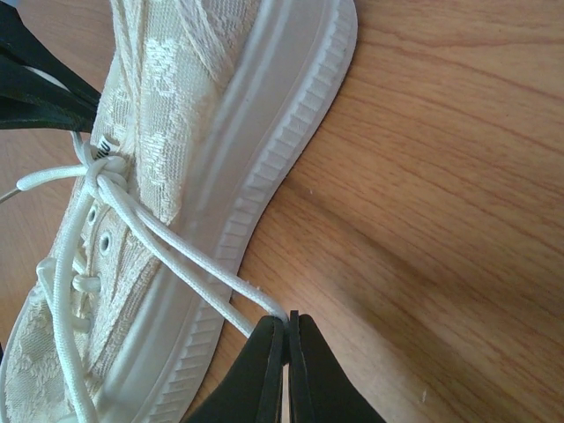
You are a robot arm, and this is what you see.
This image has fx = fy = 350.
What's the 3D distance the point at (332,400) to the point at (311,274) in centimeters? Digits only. 7.5
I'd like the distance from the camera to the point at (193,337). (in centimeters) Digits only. 13.4
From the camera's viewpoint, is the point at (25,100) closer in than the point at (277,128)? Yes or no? no
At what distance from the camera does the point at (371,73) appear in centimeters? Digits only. 12.8
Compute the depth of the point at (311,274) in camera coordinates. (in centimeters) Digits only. 12.8
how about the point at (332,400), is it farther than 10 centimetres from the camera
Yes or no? no
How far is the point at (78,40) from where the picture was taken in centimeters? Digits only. 31.0
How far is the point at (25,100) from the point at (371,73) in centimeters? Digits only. 15.3
